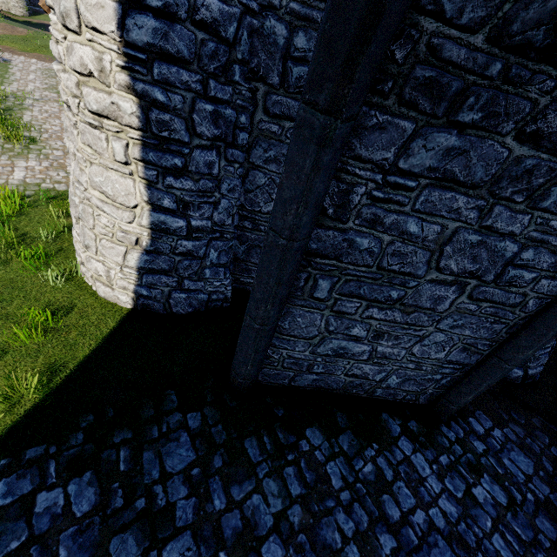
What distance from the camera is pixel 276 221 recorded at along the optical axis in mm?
2869

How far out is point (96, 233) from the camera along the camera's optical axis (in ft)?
16.5

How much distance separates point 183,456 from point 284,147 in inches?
198

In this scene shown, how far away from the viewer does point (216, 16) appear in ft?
11.7

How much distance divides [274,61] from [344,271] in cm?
325

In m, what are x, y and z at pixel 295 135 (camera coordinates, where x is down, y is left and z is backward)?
(-1.23, -0.15, -2.40)

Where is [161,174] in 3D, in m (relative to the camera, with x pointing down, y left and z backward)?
(-1.64, 1.84, -4.39)

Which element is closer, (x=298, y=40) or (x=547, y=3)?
(x=547, y=3)

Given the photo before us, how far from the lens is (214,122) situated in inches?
168

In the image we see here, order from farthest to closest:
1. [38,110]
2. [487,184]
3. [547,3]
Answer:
[38,110] > [487,184] > [547,3]

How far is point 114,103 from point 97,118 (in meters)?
0.44

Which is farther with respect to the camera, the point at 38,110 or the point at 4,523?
the point at 38,110

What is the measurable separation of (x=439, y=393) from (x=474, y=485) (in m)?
1.43

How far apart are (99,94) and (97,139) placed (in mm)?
642

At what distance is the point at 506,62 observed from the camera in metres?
2.00

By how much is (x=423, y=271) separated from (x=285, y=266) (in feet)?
5.80

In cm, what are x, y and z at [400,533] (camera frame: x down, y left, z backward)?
(356, -171, -390)

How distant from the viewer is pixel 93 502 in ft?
10.8

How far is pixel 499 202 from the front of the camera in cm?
290

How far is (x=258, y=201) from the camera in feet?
17.7

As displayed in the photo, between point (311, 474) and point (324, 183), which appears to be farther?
point (311, 474)

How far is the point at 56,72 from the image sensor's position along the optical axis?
13.1 feet

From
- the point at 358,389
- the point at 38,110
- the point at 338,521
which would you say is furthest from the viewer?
the point at 38,110
